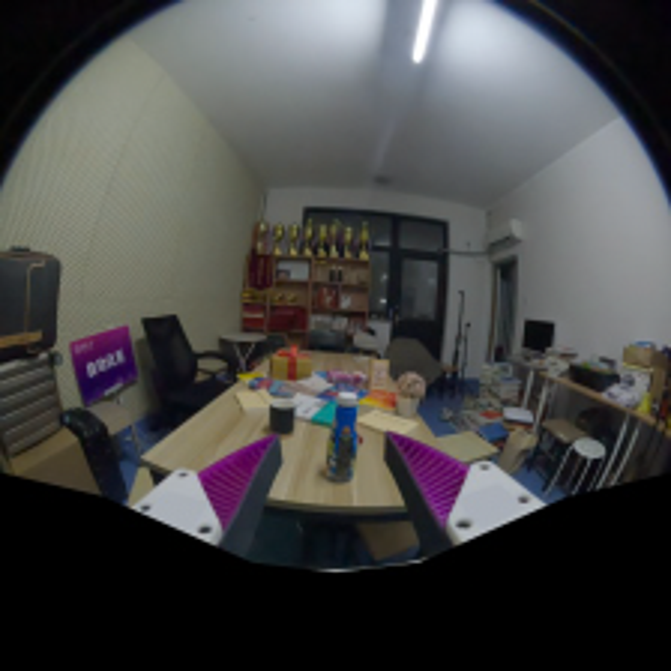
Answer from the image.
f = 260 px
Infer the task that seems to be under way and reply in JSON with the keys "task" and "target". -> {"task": "possibly reaching to grasp an object on the table", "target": "blue-capped or blue-labelled bottle"}
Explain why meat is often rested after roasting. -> Resting lets the juices settle back through the meat, so less runs out when it is carved.
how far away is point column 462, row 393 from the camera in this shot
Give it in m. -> Approx. 3.57 m.
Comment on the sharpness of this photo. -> The photo is rather soft and low in resolution, so fine details are blurred.
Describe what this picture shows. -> A fisheye view of a cluttered office shows a gripper with purple ridged fingers in front of a wooden table holding a bottle, a dark cup, papers and other items, with shelves of trophies in the background.
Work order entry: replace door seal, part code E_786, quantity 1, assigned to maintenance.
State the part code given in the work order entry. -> E_786
